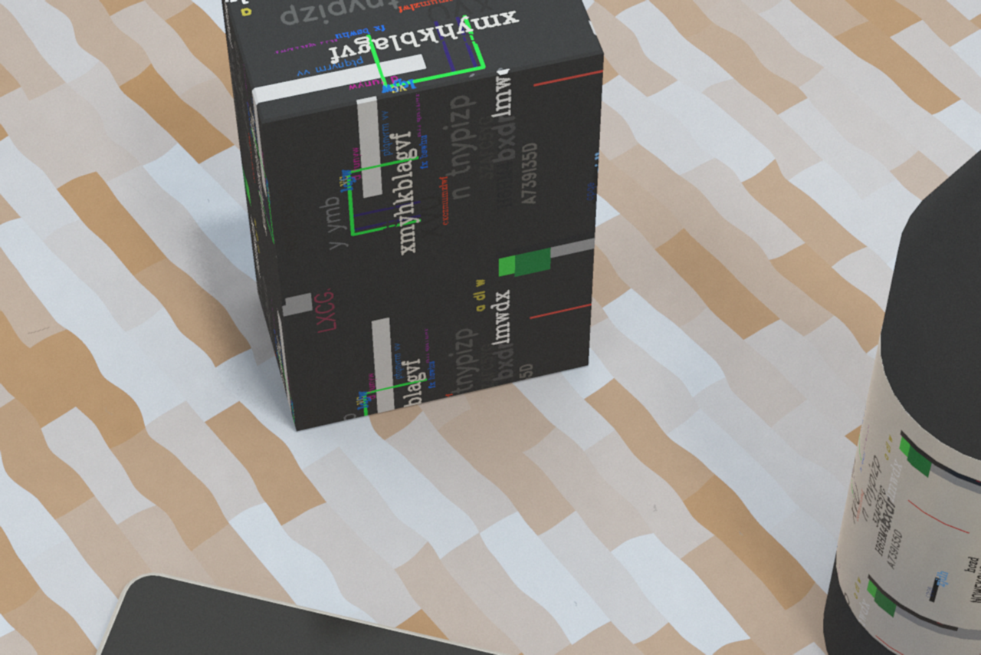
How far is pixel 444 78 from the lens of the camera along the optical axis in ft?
2.40

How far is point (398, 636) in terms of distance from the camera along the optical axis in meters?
0.79

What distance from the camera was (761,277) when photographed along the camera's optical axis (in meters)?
0.89

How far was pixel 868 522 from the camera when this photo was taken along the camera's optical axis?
72.2 cm

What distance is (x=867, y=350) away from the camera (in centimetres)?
86.8

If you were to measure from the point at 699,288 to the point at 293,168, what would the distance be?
0.20 metres

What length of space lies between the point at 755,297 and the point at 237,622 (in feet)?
0.72

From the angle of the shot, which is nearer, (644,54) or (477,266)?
(477,266)

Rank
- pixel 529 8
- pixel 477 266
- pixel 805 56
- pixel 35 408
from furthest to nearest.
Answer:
pixel 805 56
pixel 35 408
pixel 477 266
pixel 529 8

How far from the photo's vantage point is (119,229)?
901 millimetres

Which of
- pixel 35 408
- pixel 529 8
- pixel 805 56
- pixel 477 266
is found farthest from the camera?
pixel 805 56

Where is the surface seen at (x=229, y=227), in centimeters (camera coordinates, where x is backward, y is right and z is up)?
(-90.2, -9.4, 3.6)

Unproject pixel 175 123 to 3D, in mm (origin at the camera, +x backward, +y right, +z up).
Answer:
(-932, -117, 76)

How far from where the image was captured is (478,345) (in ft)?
2.74

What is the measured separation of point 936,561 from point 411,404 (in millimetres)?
217

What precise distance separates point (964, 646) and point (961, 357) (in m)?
0.13

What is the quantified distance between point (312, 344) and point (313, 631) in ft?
0.30

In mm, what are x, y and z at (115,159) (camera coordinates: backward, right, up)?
(-921, -138, 62)

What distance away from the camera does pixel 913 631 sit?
2.413 feet

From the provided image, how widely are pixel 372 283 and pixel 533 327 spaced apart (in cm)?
6.9

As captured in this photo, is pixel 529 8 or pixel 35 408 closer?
pixel 529 8

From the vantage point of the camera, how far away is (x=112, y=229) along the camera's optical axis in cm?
90.1

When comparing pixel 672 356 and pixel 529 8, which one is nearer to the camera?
pixel 529 8
